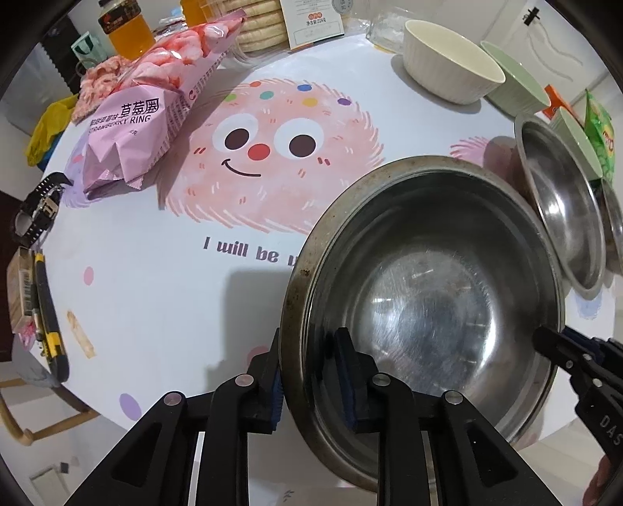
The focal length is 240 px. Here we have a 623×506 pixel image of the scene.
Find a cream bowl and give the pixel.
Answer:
(451,66)

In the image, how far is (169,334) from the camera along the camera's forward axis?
0.138 meters

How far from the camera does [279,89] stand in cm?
16.7

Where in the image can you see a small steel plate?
(565, 202)

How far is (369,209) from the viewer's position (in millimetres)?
102

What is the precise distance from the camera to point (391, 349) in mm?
133

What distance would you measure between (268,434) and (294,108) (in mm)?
244

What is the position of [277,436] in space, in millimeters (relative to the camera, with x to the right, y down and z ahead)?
(-23, 108, 132)

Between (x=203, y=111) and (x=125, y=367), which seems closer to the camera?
(x=125, y=367)

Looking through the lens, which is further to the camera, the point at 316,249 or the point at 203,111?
the point at 203,111

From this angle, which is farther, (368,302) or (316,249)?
(368,302)

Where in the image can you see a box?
(311,19)

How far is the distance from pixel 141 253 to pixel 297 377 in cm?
14.3

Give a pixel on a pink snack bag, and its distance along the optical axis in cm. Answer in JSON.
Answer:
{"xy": [132, 129], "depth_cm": 9.6}

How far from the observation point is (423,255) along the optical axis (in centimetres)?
13.9

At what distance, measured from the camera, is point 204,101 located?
0.164m

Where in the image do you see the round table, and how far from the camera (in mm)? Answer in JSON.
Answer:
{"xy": [155, 303], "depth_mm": 140}

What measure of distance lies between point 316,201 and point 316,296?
0.080m

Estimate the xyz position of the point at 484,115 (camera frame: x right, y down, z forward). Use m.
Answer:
(0.193, -0.177, 0.174)

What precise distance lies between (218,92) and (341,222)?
0.193m

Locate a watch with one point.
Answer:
(39, 210)

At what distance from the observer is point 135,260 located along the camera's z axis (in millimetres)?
143

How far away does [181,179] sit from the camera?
0.500 feet
